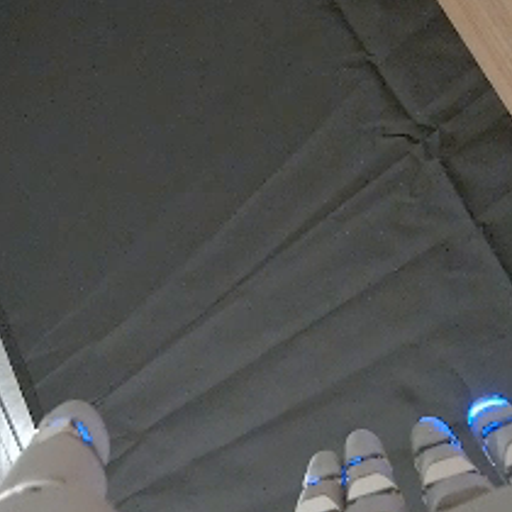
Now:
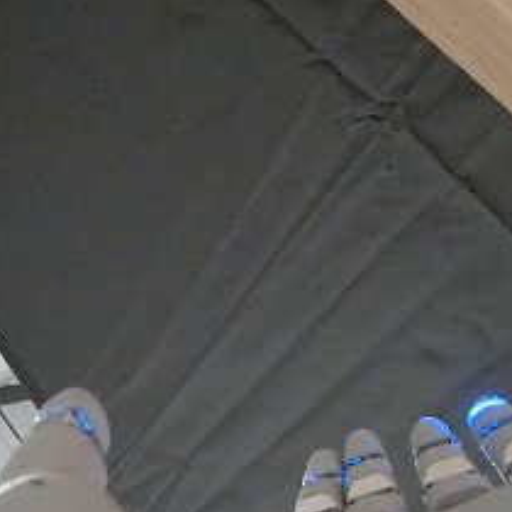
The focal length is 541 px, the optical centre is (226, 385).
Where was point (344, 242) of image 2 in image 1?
[349, 258]
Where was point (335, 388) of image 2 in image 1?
[306, 403]
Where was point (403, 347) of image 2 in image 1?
[384, 380]
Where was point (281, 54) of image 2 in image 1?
[329, 45]
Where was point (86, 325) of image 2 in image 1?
[70, 270]
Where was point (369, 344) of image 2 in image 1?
[350, 368]
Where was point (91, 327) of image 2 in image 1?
[74, 274]
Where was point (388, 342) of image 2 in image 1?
[370, 371]
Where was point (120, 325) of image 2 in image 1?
[105, 280]
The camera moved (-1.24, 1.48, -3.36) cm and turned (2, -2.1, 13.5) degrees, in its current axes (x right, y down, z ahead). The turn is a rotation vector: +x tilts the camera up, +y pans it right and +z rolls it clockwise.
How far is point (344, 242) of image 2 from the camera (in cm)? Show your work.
Same point in image 1: (349, 258)
Lens distortion: small, but non-square pixels can throw off triangulation
Estimated depth ≈ 75.2 cm
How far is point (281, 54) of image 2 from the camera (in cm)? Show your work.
Same point in image 1: (329, 45)
Lens distortion: small, but non-square pixels can throw off triangulation
Estimated depth ≈ 74.9 cm
